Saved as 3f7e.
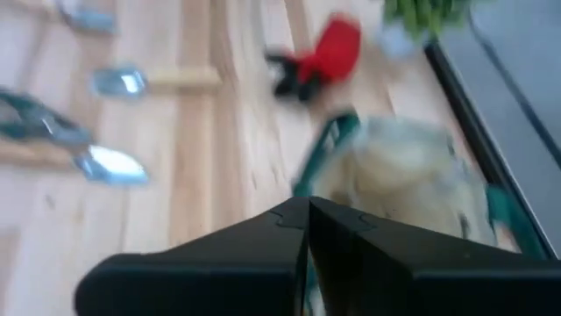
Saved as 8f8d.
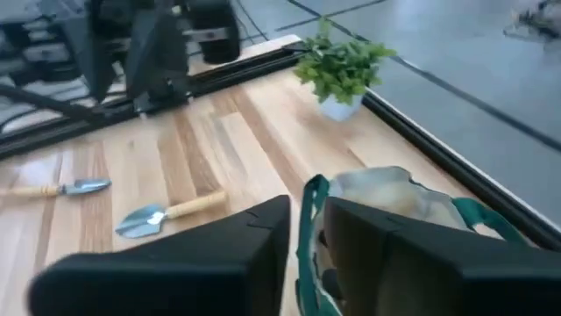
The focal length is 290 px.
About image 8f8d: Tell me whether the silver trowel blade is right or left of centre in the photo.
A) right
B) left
B
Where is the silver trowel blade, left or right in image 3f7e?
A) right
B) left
B
